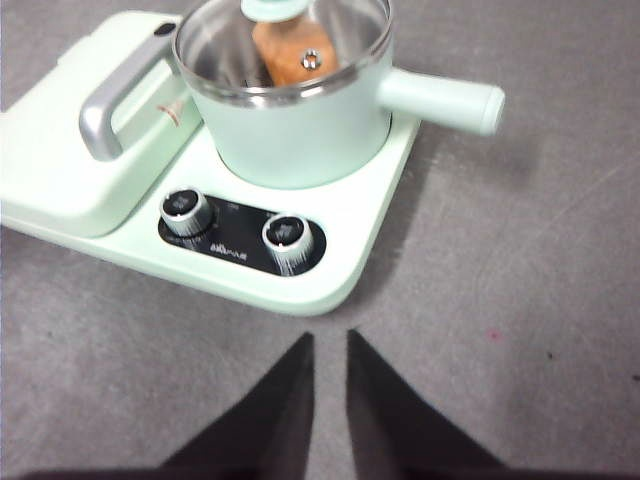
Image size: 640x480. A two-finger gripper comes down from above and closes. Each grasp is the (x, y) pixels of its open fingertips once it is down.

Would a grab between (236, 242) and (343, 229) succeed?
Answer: Yes

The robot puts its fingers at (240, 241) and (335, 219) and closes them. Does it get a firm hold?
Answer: Yes

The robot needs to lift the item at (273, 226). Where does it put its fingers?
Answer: [[252, 256], [326, 232]]

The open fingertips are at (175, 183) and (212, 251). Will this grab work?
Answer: Yes

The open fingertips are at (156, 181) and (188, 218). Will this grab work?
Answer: No

